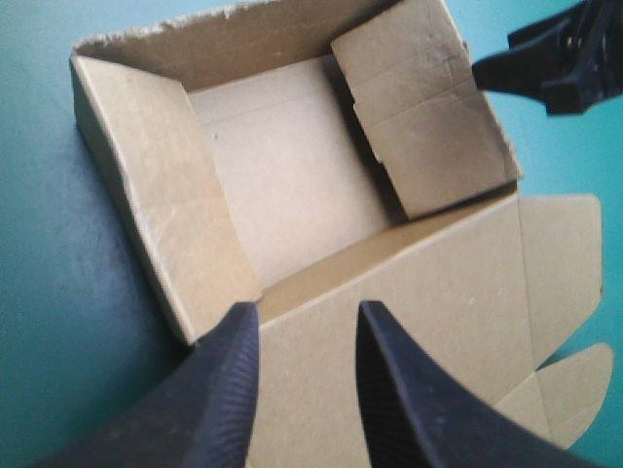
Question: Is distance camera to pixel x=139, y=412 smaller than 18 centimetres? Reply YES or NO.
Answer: YES.

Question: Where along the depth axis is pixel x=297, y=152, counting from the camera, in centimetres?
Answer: 41.6 centimetres.

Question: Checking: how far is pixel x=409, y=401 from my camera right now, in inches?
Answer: 3.0 inches.

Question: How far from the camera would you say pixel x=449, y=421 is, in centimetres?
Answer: 6.9 centimetres.

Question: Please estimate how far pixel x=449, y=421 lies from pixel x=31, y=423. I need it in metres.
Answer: 0.339 metres.

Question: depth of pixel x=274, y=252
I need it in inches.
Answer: 15.4 inches.

